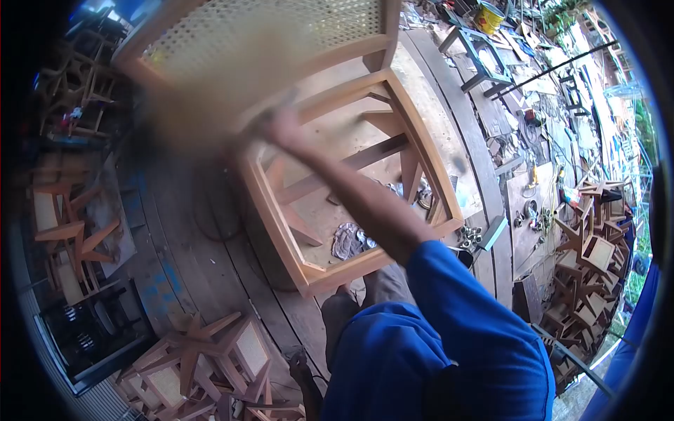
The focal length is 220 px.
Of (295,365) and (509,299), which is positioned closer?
(295,365)

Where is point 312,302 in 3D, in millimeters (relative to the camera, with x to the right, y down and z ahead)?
(-182, 619, 1439)

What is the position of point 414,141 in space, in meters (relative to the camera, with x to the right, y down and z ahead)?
(0.196, -0.190, 0.507)

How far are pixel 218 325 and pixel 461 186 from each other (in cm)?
198.2

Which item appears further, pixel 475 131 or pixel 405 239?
pixel 475 131

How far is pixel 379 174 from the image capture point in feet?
3.210

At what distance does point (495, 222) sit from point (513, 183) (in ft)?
1.705

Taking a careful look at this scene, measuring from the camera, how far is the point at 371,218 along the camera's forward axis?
0.309 metres

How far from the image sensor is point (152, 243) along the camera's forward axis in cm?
157.0

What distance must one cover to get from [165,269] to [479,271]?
2827mm

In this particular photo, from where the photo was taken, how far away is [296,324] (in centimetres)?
148.5

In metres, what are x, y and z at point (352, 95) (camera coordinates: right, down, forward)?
(0.038, -0.308, 0.492)

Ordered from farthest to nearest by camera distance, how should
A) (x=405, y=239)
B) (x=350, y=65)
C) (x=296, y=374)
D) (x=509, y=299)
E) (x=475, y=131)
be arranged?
(x=509, y=299) > (x=475, y=131) > (x=350, y=65) > (x=296, y=374) > (x=405, y=239)

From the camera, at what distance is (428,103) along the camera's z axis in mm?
916

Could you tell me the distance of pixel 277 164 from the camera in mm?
748

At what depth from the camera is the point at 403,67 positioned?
0.899 metres

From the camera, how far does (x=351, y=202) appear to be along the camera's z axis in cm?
32.2

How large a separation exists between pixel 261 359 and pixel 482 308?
1.791 metres

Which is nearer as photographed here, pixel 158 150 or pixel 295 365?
pixel 295 365

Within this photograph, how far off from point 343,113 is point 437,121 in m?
0.474

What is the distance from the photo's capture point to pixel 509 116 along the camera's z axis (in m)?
1.450

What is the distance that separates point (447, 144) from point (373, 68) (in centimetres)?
62.8

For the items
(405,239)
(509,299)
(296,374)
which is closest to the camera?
(405,239)
